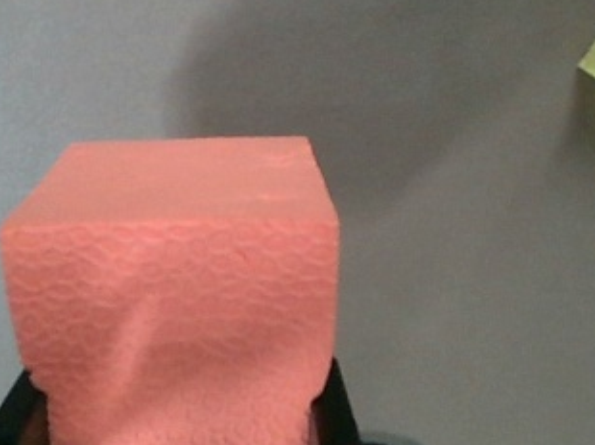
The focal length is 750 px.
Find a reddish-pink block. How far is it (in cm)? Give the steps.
Location: (171, 265)
Edges: (16, 329), (333, 329)
Apparent size = 333 - 16 = 317 px
Physical size ≈ 5.6 cm
Distance = focal length · physical size / apparent size = 750 · 5.6 / 317 = 13.2 cm
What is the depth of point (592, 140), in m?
0.234
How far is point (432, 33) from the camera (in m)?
0.227
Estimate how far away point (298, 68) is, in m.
0.230
